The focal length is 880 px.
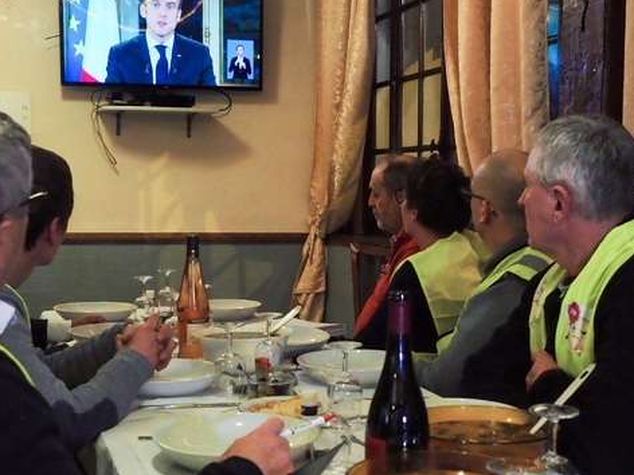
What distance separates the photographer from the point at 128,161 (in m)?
4.81

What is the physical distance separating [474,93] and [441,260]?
898mm

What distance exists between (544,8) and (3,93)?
9.68ft

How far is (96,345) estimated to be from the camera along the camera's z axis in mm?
2080

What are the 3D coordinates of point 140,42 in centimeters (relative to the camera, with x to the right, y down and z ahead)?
(-93, -102, 462)

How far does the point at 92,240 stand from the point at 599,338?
367 cm

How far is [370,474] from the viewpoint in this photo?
109 cm

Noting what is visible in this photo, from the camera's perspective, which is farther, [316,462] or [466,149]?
[466,149]

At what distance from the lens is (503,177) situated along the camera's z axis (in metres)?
2.38

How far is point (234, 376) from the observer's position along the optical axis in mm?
1877

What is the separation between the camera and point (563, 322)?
166 centimetres

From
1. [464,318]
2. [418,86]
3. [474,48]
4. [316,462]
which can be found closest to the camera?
[316,462]

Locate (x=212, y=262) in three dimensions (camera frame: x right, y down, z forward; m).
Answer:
(-0.59, 0.14, 4.97)

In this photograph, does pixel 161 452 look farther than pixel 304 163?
No

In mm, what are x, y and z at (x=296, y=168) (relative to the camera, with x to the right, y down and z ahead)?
(-120, -401, 5102)

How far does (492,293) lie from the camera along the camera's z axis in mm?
2194

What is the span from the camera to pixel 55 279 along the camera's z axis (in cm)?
472

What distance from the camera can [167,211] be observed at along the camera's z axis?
16.1 feet

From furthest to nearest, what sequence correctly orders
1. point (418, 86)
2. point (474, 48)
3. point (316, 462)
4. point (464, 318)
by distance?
point (418, 86)
point (474, 48)
point (464, 318)
point (316, 462)

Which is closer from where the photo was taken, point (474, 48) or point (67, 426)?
point (67, 426)

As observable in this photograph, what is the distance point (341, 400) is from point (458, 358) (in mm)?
735

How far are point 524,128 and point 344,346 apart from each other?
1.17 metres

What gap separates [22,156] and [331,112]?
377cm
